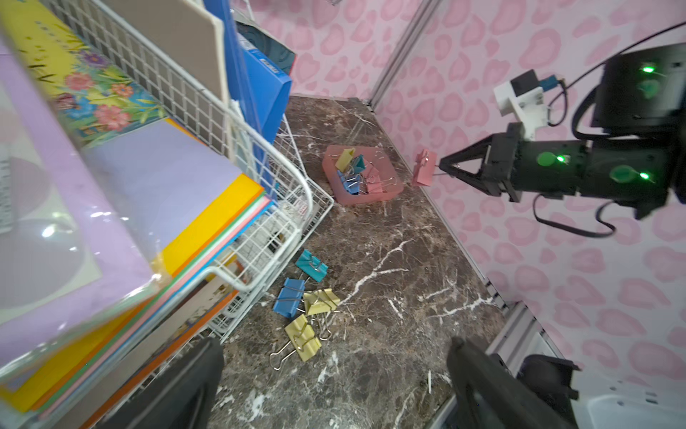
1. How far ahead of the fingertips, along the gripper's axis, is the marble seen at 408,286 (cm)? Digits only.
30.7
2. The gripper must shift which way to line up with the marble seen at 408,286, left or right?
right
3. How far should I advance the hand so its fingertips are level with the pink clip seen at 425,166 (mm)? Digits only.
285
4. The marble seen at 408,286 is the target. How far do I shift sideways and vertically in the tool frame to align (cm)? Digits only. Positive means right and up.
(14.8, -25.4)
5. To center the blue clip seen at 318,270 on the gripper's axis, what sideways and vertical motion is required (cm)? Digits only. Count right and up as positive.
(-2.6, -14.8)
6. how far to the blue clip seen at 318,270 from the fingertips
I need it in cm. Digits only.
27.1
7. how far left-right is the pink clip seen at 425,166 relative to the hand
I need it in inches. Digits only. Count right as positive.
5.3
